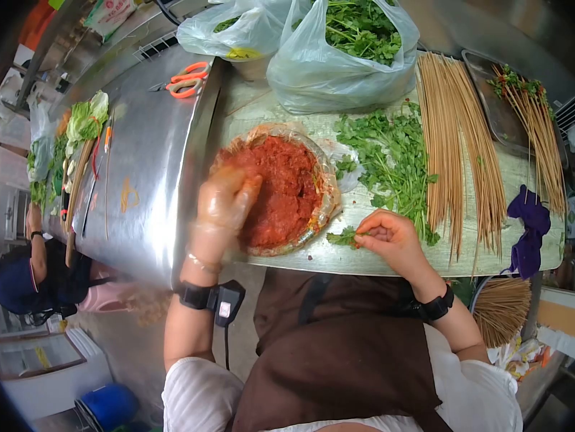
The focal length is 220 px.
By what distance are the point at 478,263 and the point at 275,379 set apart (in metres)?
0.407

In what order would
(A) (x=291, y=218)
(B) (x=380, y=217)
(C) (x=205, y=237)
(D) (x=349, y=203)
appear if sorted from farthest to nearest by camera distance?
(D) (x=349, y=203)
(A) (x=291, y=218)
(B) (x=380, y=217)
(C) (x=205, y=237)

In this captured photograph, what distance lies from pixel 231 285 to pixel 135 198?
0.250 meters

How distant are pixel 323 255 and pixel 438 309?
21.9cm

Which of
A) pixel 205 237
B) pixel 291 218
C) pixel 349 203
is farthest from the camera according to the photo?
pixel 349 203

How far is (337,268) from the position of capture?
36.9cm

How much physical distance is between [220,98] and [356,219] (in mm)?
423

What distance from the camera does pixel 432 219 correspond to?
32.6 cm

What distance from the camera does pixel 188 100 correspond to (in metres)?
0.340

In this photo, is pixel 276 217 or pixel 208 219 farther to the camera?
pixel 276 217

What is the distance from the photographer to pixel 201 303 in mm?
264

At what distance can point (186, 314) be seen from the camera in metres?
0.250

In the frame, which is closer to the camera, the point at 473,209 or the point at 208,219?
the point at 208,219

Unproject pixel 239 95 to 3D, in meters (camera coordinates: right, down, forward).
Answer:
(-0.113, -0.283, 0.453)

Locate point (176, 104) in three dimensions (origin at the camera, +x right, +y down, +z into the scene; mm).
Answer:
(-215, -216, 345)

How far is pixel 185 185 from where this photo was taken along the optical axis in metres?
0.342

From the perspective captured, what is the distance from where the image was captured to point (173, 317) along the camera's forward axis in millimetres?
257

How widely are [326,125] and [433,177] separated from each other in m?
0.225

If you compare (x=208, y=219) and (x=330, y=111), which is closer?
(x=208, y=219)

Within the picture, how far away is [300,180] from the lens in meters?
0.369

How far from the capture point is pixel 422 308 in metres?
0.286

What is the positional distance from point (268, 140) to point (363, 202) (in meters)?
0.196

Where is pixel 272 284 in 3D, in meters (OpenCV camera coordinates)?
(-0.032, 0.149, 0.461)
